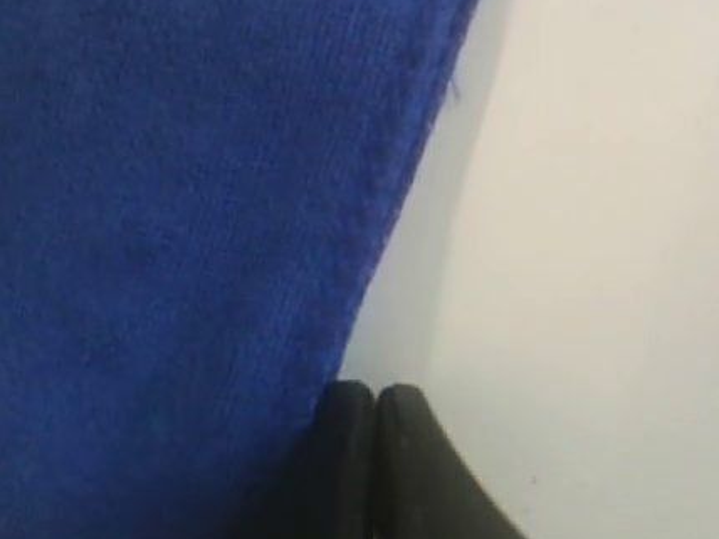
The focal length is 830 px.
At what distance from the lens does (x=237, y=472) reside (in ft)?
0.382

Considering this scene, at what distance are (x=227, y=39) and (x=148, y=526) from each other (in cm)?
6.9

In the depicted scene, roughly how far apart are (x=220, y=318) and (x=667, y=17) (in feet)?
0.262

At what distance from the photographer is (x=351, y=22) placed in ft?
0.375

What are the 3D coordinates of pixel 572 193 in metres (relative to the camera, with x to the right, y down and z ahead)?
(0.032, -0.011, 0.123)

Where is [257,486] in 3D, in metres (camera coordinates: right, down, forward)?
(-0.014, 0.030, 0.117)

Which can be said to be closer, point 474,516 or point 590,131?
point 474,516

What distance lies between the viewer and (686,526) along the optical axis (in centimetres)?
12.1

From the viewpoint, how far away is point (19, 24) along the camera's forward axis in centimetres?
11.8

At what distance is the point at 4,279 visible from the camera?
118 millimetres

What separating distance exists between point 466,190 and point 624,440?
43mm

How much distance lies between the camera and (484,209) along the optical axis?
0.406ft

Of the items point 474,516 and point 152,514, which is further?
point 152,514

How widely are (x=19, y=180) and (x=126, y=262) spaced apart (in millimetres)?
19

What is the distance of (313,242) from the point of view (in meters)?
0.117

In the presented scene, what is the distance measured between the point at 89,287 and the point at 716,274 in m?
0.091

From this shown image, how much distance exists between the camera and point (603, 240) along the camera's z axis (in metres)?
0.123

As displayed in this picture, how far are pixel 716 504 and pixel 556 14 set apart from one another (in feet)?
0.248

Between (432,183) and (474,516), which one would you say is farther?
(432,183)

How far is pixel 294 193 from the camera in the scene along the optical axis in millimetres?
117

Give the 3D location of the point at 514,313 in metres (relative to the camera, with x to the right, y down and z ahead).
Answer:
(0.023, 0.006, 0.123)
